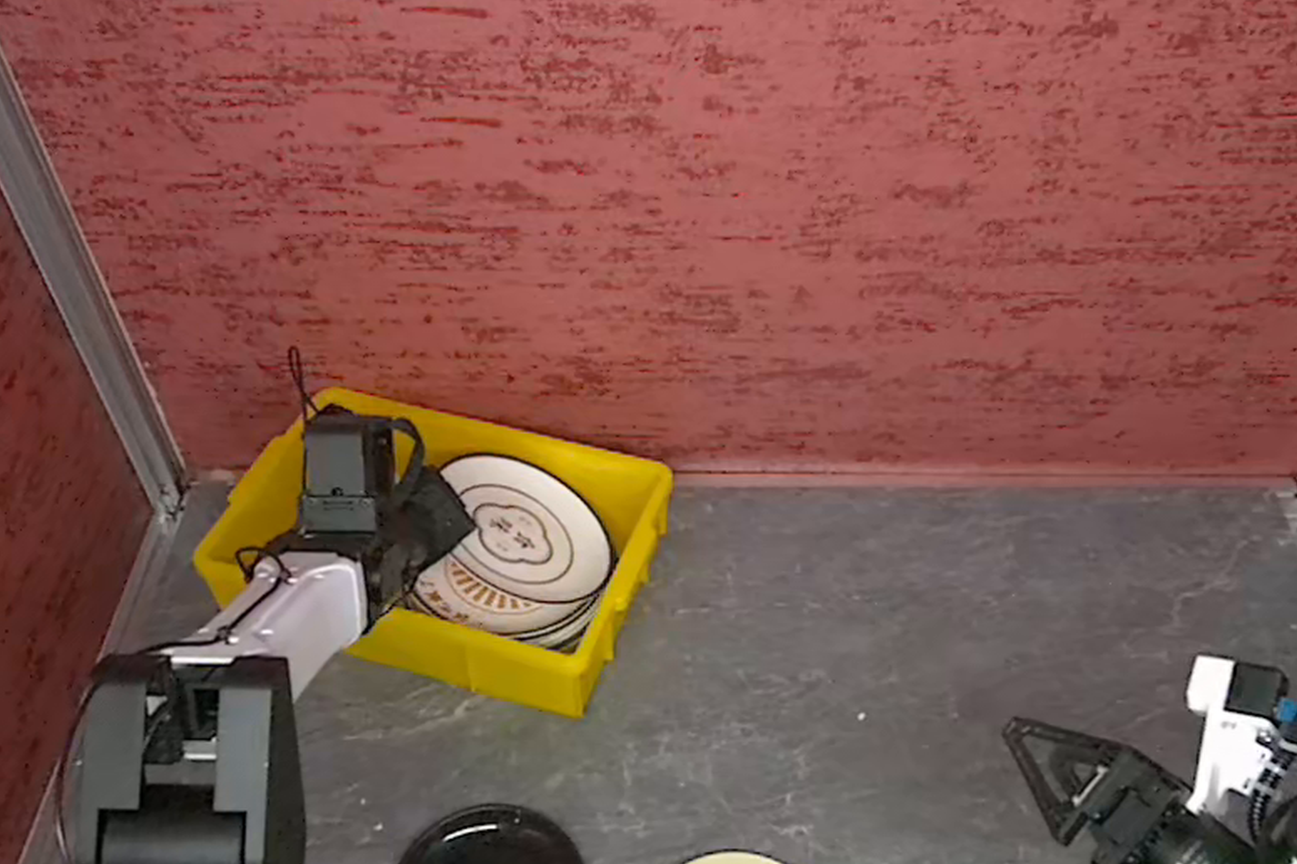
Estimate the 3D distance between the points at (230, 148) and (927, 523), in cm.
72.0
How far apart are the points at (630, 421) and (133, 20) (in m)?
0.544
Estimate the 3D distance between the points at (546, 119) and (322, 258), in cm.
25.0
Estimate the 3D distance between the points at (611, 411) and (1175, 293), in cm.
54.5
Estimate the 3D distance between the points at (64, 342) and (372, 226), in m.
0.312
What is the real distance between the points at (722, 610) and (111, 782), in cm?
64.1
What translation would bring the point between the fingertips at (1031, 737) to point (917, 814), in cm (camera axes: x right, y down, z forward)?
-2.3, 9.4, 25.4
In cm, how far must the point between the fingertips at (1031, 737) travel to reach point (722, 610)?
43.5
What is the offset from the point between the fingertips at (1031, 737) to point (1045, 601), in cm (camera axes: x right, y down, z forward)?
12.7, -8.2, 40.8
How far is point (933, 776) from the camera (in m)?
1.025
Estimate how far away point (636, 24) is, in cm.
91.2
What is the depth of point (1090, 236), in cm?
106.3
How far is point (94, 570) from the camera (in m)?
1.152
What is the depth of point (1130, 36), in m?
0.928
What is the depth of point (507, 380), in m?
1.189
